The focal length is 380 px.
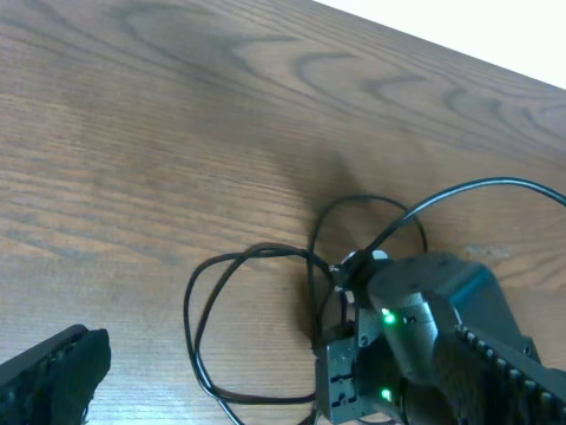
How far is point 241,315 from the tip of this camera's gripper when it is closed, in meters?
0.296

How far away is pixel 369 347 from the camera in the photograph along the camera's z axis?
0.999 ft

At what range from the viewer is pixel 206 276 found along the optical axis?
37.4cm

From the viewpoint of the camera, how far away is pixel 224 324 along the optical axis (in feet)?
1.221

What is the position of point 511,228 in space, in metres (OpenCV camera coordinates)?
(0.329, 0.023, 0.558)

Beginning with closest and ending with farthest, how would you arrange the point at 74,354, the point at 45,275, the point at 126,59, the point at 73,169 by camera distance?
the point at 74,354 < the point at 45,275 < the point at 73,169 < the point at 126,59

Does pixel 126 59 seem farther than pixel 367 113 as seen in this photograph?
No

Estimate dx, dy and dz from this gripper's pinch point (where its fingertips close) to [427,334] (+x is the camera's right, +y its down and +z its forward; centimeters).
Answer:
(7.9, 3.0, 10.7)

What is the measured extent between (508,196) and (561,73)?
0.260m

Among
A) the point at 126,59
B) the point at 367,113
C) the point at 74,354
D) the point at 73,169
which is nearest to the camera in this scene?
the point at 74,354

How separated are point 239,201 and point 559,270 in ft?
1.657

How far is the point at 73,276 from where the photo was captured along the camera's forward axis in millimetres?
329

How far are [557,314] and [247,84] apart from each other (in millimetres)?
544

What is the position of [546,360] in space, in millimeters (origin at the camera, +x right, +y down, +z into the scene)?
(366, 206, 536)

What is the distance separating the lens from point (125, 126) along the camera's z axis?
14.57 inches

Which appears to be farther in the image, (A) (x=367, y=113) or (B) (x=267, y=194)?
(A) (x=367, y=113)

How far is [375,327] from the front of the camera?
12.25 inches

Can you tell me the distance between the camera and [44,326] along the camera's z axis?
31.3cm

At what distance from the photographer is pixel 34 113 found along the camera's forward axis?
340mm

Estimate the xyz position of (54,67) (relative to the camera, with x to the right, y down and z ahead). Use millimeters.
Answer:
(-216, -137, 354)

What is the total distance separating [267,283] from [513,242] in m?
0.383

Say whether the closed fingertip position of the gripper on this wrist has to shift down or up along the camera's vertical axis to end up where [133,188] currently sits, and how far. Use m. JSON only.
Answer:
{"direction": "up", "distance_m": 0.057}

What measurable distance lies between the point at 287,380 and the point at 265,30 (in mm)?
394

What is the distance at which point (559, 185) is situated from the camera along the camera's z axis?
62.1cm

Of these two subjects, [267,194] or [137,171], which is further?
[267,194]

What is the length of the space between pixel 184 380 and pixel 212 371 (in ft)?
0.089

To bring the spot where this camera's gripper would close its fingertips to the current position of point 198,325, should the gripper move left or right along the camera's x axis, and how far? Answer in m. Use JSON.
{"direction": "left", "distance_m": 0.077}
